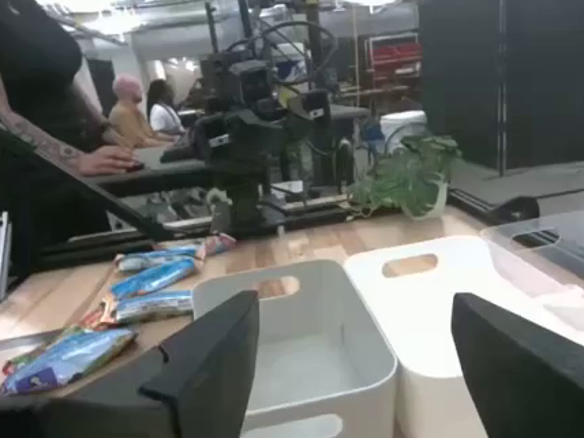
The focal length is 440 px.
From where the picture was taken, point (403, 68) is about 338.1 centimetres away.
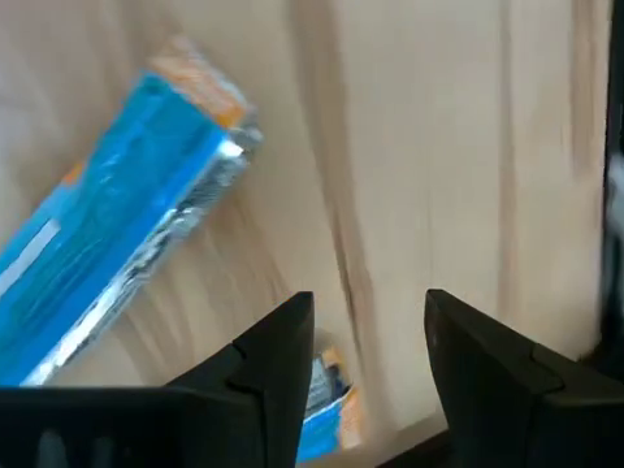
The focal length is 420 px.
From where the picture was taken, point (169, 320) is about 15.3 centimetres away.
